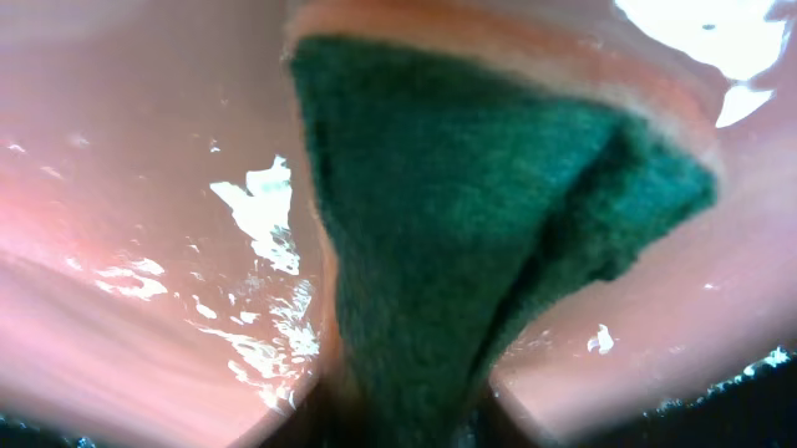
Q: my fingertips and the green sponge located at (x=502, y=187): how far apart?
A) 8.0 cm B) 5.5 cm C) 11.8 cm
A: B) 5.5 cm
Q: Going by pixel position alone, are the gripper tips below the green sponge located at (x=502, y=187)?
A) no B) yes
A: B) yes
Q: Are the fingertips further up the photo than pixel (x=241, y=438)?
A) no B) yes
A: B) yes
